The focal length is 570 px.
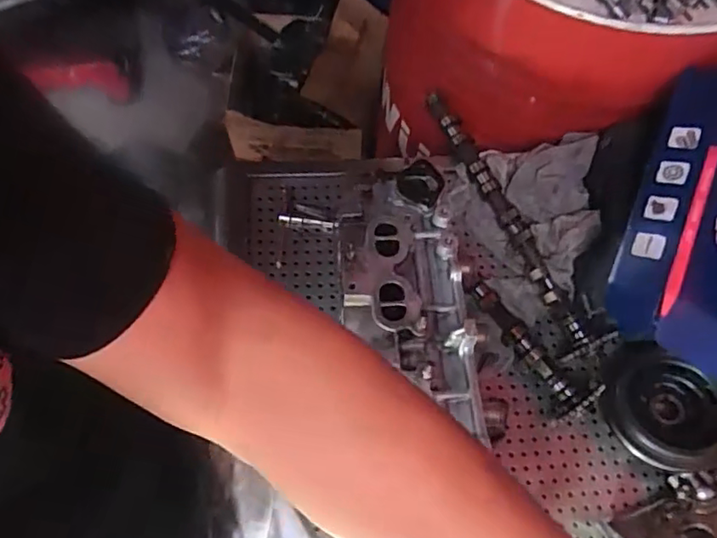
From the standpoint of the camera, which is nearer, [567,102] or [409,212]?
[409,212]

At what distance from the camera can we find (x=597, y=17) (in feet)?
2.094

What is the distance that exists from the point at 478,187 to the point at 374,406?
0.587 m

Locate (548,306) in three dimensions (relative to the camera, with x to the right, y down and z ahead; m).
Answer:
(0.249, 0.049, 0.753)

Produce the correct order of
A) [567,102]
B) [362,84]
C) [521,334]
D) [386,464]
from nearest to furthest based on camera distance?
[386,464] < [521,334] < [567,102] < [362,84]

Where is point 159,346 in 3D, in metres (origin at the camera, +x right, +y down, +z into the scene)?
(-0.085, 0.033, 0.245)

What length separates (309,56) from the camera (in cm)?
143.6

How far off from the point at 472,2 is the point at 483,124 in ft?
0.788

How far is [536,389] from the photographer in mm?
726

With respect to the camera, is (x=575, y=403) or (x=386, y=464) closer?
(x=386, y=464)

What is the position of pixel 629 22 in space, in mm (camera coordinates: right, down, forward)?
(300, -272, 633)

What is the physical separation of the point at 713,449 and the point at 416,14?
0.654m

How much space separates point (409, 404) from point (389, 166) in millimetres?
579

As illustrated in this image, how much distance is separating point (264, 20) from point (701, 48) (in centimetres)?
111.9

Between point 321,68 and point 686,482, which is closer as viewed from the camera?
point 686,482

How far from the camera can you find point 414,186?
629 mm

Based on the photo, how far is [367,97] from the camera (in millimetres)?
1397

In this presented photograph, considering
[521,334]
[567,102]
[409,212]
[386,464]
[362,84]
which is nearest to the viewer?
[386,464]

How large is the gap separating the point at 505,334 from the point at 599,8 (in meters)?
0.396

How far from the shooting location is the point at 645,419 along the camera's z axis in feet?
2.282

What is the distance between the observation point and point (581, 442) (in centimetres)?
70.8

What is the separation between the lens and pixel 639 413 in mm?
700

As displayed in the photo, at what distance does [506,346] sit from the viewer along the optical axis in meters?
0.732
